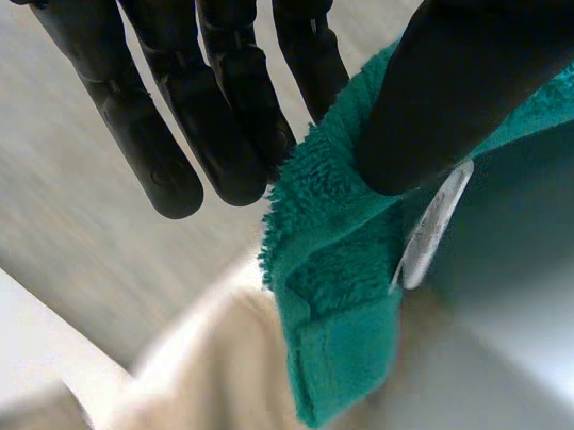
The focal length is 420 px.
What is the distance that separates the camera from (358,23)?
0.606m

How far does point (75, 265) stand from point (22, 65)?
0.273 metres

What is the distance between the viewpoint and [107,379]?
0.558 m

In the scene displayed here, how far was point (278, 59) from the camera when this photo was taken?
0.591 meters

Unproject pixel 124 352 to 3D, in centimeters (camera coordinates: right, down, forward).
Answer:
(-24.3, 20.6, 62.1)

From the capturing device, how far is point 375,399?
0.747 feet

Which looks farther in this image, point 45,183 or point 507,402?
point 45,183

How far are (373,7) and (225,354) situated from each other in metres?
0.556

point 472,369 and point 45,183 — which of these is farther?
point 45,183

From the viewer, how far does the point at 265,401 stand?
0.231 meters

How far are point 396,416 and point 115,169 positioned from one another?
0.492 m

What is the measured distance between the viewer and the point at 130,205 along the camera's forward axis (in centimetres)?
58.6

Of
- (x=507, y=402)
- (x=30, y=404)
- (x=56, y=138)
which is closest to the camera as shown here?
(x=507, y=402)

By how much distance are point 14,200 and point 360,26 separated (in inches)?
21.33

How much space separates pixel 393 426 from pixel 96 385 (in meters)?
0.450

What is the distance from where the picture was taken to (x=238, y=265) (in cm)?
63.0

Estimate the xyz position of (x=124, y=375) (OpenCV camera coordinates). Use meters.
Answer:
(-0.233, 0.229, 0.595)

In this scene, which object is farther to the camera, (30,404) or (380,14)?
(380,14)

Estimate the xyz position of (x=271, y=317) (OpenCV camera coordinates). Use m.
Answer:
(-0.009, 0.061, 0.247)

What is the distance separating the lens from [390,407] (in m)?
0.222

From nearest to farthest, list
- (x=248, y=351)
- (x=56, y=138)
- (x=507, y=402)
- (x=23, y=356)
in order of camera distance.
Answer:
(x=507, y=402)
(x=248, y=351)
(x=23, y=356)
(x=56, y=138)

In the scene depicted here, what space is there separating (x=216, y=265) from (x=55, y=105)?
308 mm

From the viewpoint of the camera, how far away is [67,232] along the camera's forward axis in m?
0.576
